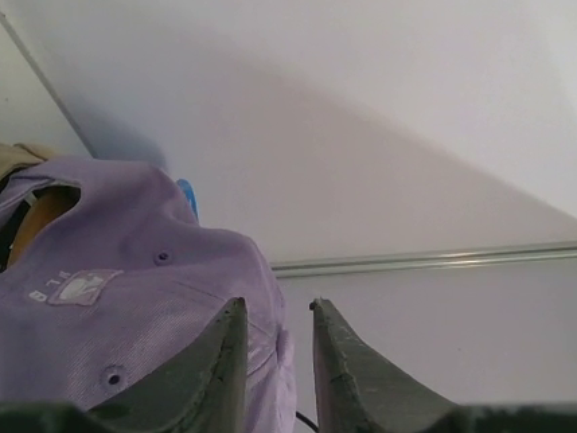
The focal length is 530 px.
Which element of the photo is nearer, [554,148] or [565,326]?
[554,148]

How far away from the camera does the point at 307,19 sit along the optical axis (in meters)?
0.596

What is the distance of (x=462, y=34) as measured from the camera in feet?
1.986

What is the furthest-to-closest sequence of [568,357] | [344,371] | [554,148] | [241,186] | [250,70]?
1. [568,357]
2. [241,186]
3. [554,148]
4. [250,70]
5. [344,371]

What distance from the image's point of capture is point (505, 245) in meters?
1.050

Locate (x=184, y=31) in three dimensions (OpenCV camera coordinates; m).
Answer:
(-0.118, -0.211, 0.608)

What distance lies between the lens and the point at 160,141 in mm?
778

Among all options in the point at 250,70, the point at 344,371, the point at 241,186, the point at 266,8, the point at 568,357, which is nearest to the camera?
the point at 344,371

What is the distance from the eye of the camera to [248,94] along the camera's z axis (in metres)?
0.694

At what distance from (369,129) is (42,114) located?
16.75 inches

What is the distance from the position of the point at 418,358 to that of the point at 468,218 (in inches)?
11.18

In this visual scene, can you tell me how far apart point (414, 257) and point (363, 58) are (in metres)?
0.553

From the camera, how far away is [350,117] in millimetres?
732

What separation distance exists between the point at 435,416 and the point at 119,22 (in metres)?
0.619

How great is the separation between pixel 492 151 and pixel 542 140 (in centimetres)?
6.9

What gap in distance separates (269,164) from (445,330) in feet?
1.629

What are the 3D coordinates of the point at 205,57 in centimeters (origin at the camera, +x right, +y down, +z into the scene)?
(-10.0, -19.2, 64.1)

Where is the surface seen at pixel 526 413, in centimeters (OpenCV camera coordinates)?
(1.6, 1.3, 3.3)

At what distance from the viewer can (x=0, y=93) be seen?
542 millimetres

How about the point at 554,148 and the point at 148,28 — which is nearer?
the point at 148,28

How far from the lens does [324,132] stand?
0.758 metres

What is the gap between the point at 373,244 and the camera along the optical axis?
104.9cm

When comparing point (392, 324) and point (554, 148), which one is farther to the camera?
point (392, 324)
